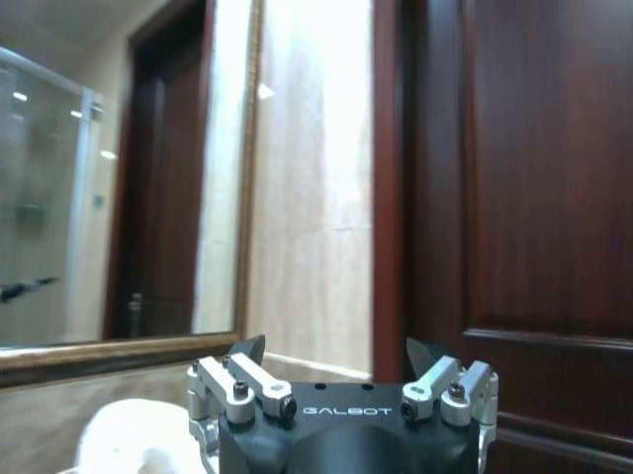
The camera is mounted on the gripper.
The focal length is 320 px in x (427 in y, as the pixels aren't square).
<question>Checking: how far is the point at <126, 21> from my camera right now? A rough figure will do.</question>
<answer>~180 cm</answer>
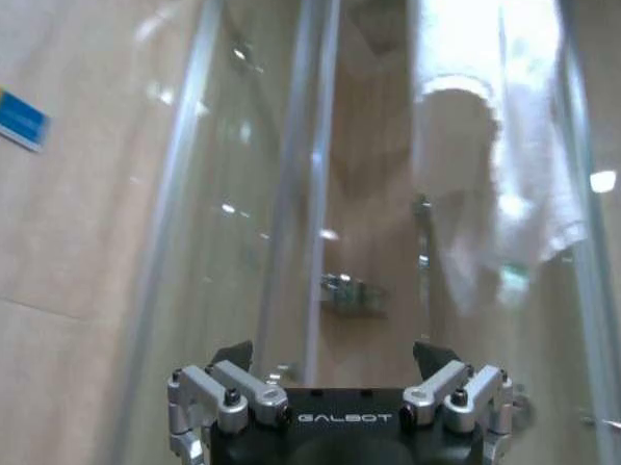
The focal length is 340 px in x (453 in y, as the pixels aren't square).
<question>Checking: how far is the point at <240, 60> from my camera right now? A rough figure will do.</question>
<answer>~104 cm</answer>
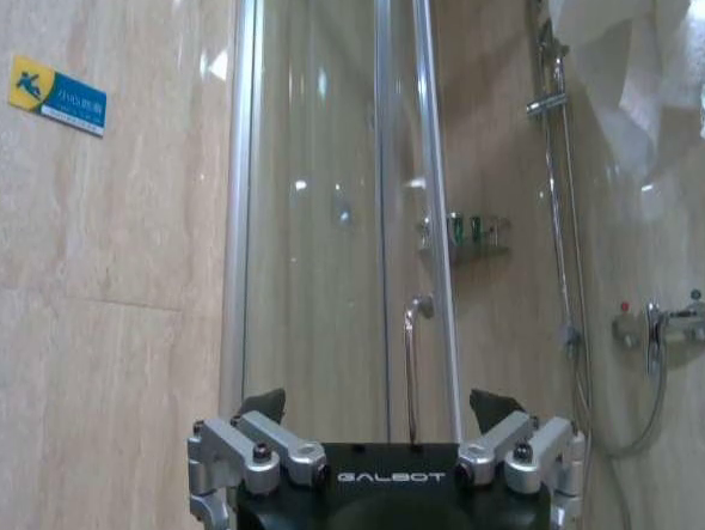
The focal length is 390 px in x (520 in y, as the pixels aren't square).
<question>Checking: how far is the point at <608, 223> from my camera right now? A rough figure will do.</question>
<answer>~104 cm</answer>
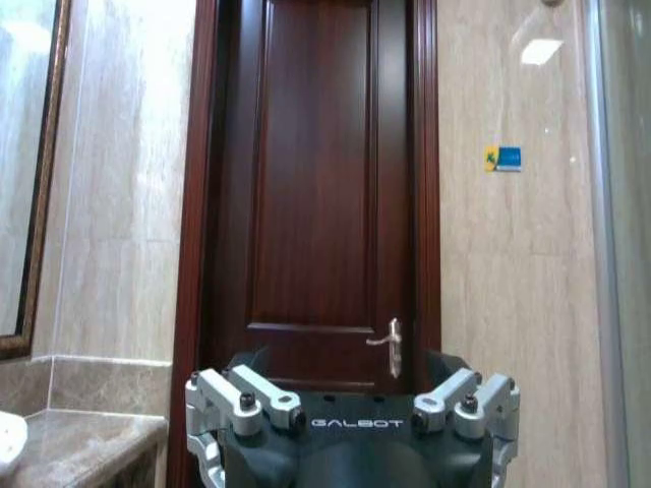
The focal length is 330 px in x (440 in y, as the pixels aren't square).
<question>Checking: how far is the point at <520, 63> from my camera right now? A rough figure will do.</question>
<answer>~113 cm</answer>
